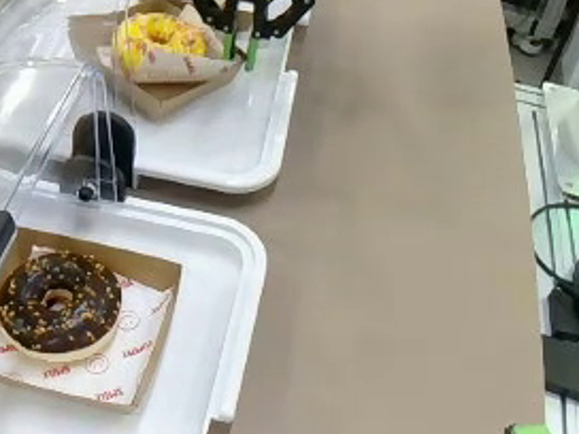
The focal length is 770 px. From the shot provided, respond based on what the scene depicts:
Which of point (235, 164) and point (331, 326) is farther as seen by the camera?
point (235, 164)

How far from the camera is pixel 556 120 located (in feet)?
3.538

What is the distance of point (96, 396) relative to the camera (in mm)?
529

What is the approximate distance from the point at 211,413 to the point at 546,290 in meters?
0.503

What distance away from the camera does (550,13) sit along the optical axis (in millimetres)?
2434

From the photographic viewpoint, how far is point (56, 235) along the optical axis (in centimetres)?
58.3

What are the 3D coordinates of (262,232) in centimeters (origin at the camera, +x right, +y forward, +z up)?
(-2.3, 66.5, -1.4)

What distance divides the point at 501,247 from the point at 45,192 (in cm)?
41.4

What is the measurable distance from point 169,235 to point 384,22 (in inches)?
17.46

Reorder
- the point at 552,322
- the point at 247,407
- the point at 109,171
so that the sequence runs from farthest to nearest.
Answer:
1. the point at 552,322
2. the point at 109,171
3. the point at 247,407

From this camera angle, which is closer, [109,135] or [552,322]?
[109,135]

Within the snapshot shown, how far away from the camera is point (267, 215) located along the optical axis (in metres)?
0.681

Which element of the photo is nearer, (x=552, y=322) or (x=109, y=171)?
(x=109, y=171)

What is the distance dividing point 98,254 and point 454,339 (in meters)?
0.297

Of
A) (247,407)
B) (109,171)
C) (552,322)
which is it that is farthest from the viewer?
(552,322)

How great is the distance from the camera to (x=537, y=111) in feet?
3.609

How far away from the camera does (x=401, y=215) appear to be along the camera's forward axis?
709mm

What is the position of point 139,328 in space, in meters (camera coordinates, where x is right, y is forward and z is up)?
(-0.113, 0.573, -0.085)

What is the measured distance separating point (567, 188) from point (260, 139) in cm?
47.5

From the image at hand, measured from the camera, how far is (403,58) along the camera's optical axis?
2.866 feet

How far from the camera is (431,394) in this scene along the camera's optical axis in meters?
0.587

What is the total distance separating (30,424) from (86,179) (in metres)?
0.201

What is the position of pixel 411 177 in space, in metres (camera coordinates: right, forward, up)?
(0.120, 0.745, 0.038)
